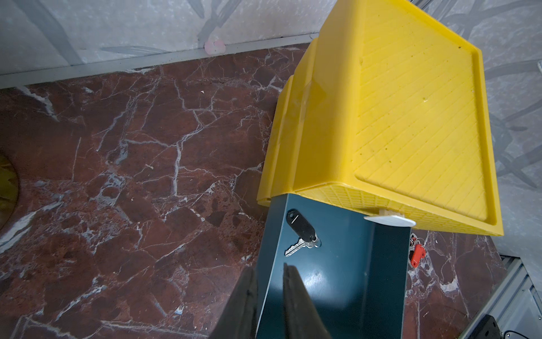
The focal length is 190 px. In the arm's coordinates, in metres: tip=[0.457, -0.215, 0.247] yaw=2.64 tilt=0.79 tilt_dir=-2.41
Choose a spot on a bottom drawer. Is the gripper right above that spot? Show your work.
Bottom drawer: pixel (353, 272)
Where the gripper would land: (224, 240)
Error right in the image ≈ 0.184 m
Error up in the image ≈ -0.042 m
Image right, in the arm's axes = (cos(yaw), sin(yaw)) = (cos(2.64), sin(2.64)) = (-0.877, 0.481)
Image up, in the arm's axes = (-sin(yaw), cos(yaw)) = (-0.481, -0.877)
Move = error right · image right + error up · image up = 0.184 · (-0.877, 0.481) + (-0.042) · (-0.481, -0.877) = (-0.141, 0.125) m
Goal = tip + move = (0.457, -0.215) + (-0.141, 0.125) = (0.316, -0.090) m
Length of the move = √((-0.141)² + 0.125²) = 0.188 m
Lined up (within 0.02 m)? 0.188 ≥ 0.02, so no
